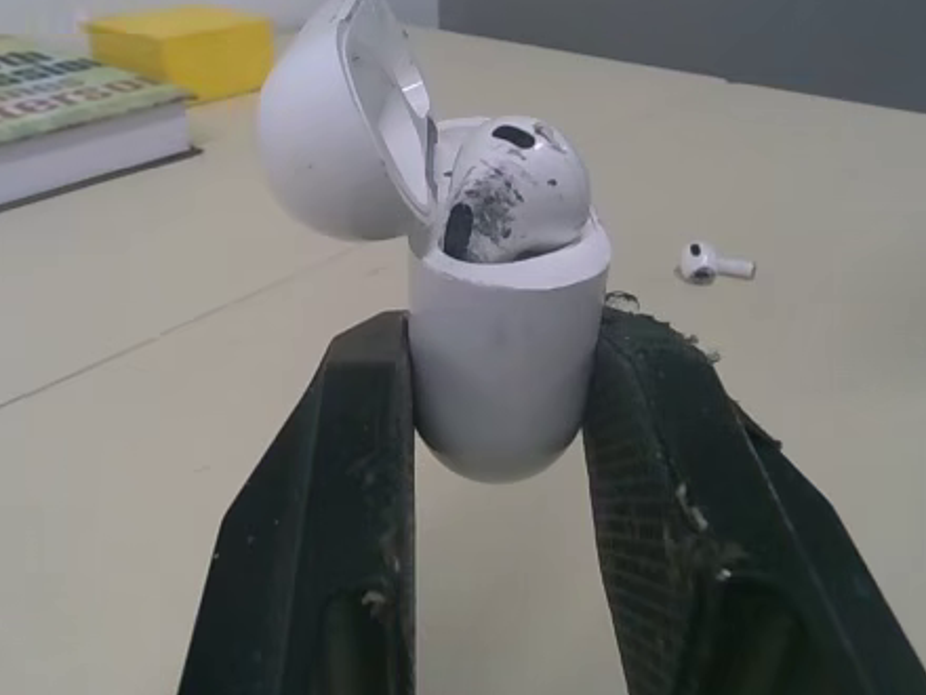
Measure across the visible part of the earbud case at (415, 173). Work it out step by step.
True size ≈ 4.8 cm
Endpoints: (317, 12), (573, 433)
Size in the image = √((573 - 317)² + (433 - 12)²) = 493 px
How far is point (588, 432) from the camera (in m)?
0.09
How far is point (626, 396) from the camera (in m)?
0.07
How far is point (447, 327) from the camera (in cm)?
7.9
